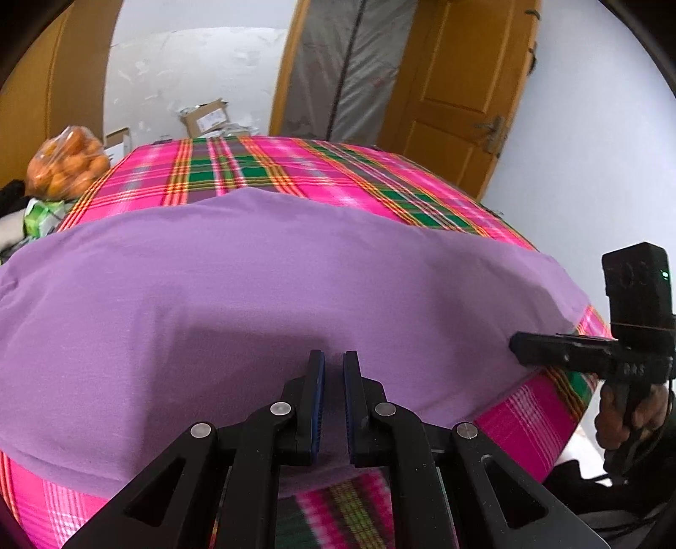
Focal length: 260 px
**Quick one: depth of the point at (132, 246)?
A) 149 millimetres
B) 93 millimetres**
A

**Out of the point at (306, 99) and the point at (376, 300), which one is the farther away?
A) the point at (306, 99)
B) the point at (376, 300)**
A

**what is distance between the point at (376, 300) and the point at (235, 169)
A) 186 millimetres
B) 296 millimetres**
B

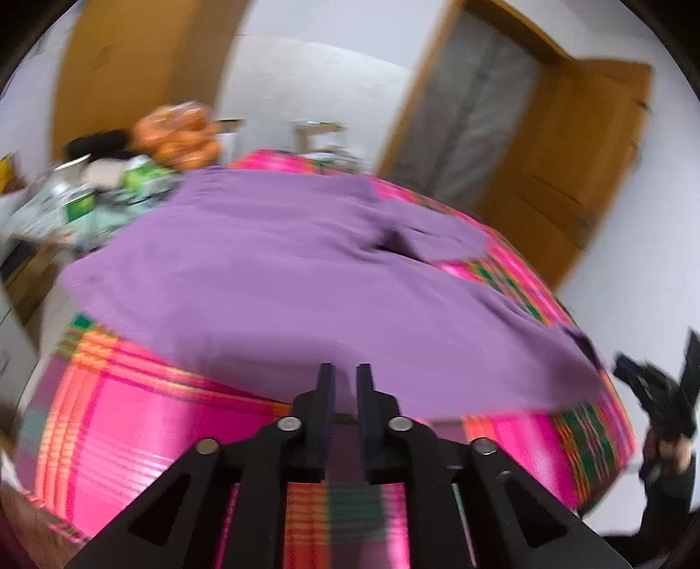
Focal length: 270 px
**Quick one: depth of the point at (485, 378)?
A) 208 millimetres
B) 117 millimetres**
A

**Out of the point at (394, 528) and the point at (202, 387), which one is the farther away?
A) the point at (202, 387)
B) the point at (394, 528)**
A

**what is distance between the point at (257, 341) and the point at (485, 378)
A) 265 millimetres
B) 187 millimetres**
B

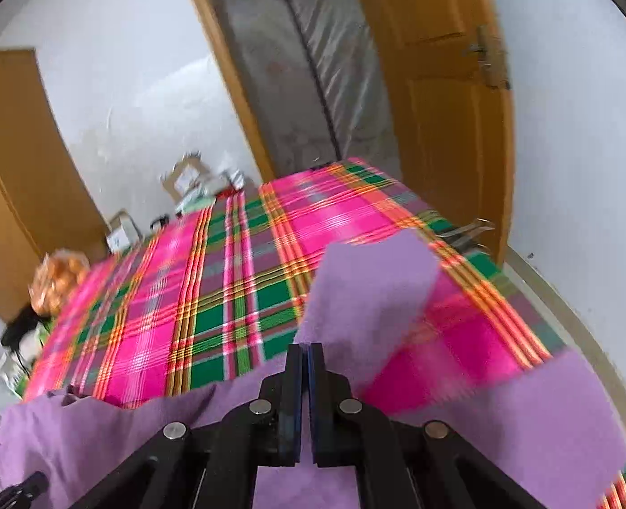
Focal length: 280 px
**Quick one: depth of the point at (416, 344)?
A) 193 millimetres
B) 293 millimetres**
A

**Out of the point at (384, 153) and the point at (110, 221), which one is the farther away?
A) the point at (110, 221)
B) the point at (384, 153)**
B

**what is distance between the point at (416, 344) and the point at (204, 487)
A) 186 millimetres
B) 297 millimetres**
A

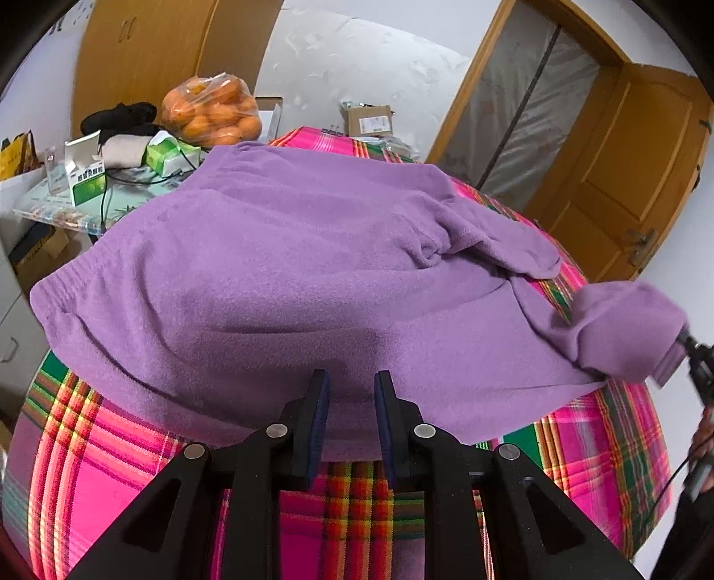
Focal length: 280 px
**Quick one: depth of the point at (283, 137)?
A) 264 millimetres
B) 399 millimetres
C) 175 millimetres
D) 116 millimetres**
B

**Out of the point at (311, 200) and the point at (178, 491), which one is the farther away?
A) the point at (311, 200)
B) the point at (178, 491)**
A

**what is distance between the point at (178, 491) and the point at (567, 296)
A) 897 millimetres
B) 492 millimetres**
B

